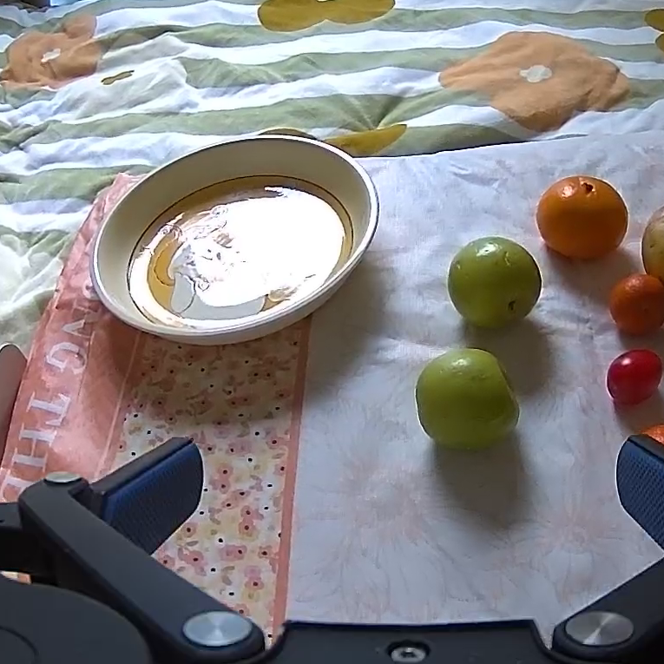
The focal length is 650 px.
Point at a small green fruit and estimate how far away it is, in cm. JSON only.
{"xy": [467, 407], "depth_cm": 30.7}
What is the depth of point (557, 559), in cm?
28.7
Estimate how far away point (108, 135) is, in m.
0.913
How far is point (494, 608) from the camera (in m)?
0.272
